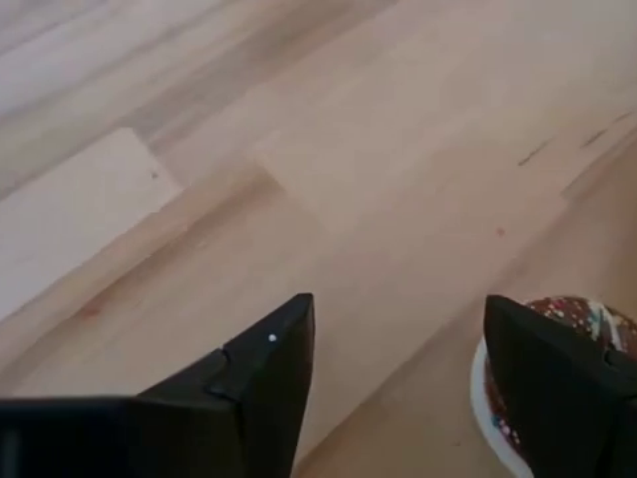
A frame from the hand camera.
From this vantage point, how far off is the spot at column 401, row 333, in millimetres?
Seen from the camera, the spot at column 401, row 333 lies at a depth of 124 millimetres.
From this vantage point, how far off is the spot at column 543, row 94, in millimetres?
Seen from the camera, the spot at column 543, row 94 lies at a depth of 154 millimetres.
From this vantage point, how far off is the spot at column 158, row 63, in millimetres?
Seen from the camera, the spot at column 158, row 63 lies at a depth of 185 millimetres.
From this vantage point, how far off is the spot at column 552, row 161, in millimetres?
Seen from the camera, the spot at column 552, row 161 lies at a depth of 142 millimetres.
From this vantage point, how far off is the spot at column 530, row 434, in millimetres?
Seen from the camera, the spot at column 530, row 434 lies at a depth of 79 millimetres.
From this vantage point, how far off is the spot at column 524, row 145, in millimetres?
Seen from the camera, the spot at column 524, row 145 lies at a depth of 146 millimetres.
